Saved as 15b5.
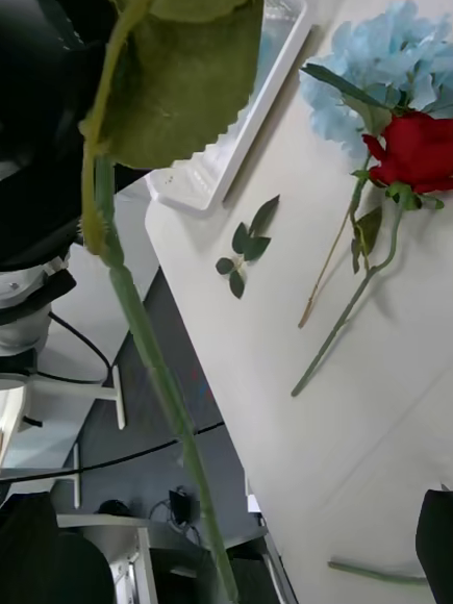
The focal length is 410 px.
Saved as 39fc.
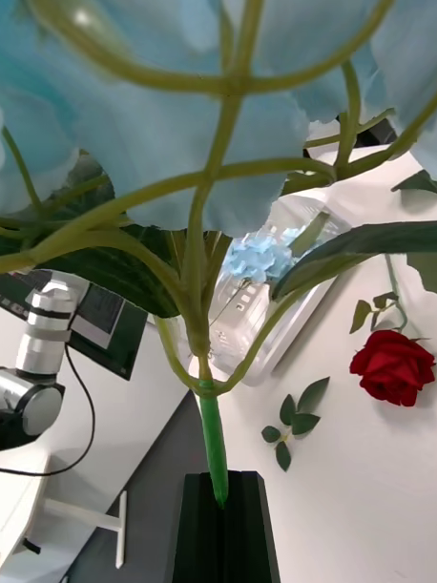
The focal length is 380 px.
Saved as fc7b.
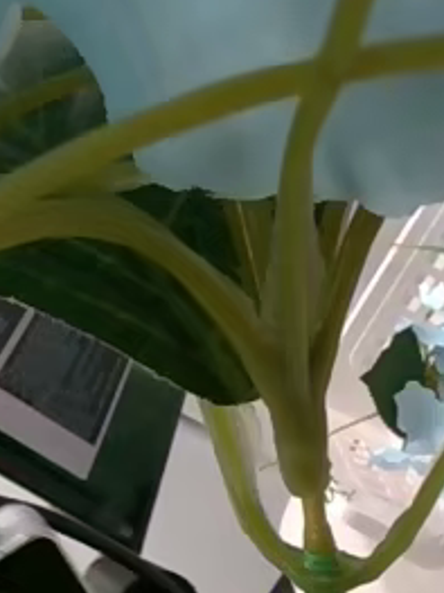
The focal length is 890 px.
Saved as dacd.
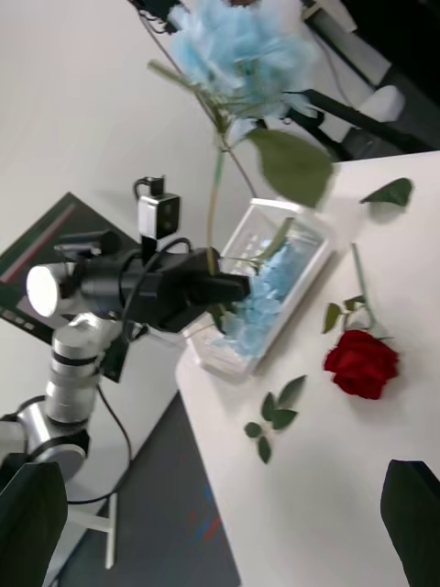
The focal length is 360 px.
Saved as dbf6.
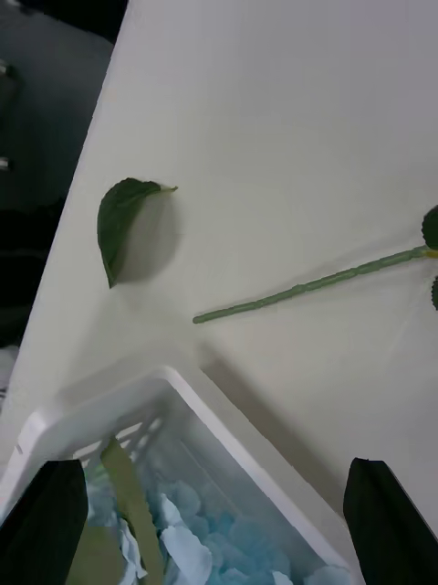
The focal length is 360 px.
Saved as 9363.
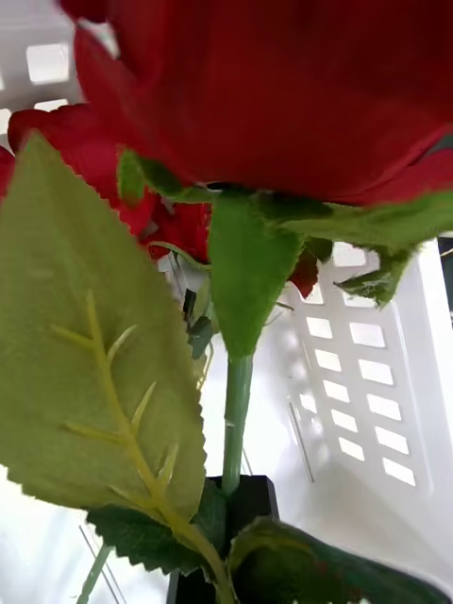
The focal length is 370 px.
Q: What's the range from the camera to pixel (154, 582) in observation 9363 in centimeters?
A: 23.8
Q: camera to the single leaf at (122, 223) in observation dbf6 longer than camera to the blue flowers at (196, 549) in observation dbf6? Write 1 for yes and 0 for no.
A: 1
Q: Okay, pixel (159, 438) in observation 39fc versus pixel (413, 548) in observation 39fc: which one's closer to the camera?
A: pixel (413, 548) in observation 39fc
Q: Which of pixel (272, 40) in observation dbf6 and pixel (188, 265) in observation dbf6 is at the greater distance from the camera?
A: pixel (188, 265) in observation dbf6
